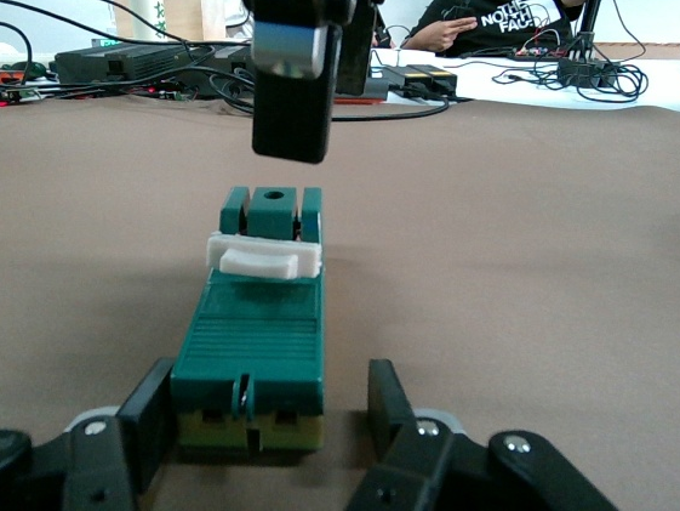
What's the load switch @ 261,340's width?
My estimate is 4.2 centimeters.

